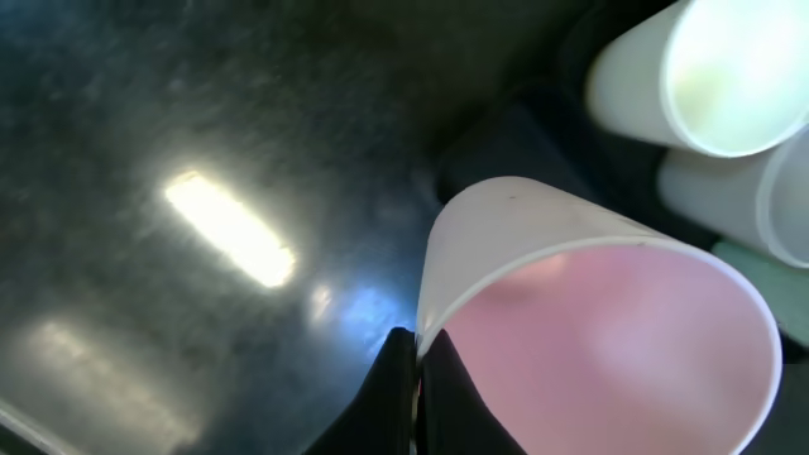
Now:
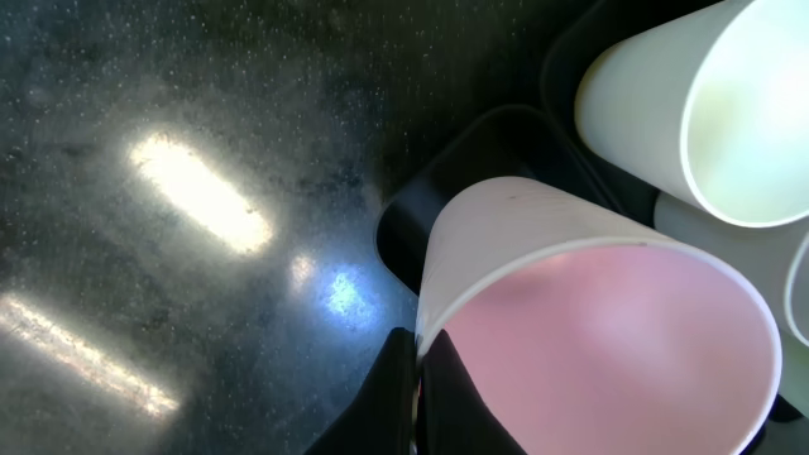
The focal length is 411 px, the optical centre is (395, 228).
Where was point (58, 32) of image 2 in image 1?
[192, 45]
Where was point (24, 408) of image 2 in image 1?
[138, 343]
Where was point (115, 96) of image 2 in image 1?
[227, 91]
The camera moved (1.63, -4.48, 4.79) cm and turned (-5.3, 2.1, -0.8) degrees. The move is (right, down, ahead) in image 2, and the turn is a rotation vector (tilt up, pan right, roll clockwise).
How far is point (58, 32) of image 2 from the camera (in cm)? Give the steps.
Match in image 1: (192, 45)
Lens distortion: small
With the camera's turn undone = (192, 45) rotated by (5.3, -2.1, 0.8) degrees = (165, -10)
Disparity in x = 165 - 58 = 107 px
Pixels from centre = 165 - 395 = -230 px
Depth = (focal length * move right - pixels from centre * move ahead) / disparity = (411 * 1.63 - (-230) * 4.79) / 107 = (669.93 - (-1101.7)) / 107 = 1771.63 / 107 = 16.6 cm
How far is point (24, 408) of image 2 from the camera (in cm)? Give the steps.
Match in image 1: (138, 343)
Lens distortion: small
With the camera's turn undone = (138, 343) rotated by (5.3, -2.1, 0.8) degrees = (121, 301)
Disparity in y = 301 - 408 = -107 px
Pixels from centre = 301 - 228 = 73 px
Depth = (focal length * move down - pixels from centre * move ahead) / disparity = (411 * (-4.48) - 73 * 4.79) / (-107) = (-1841.28 - 349.67) / (-107) = -2190.95 / (-107) = 20.5 cm
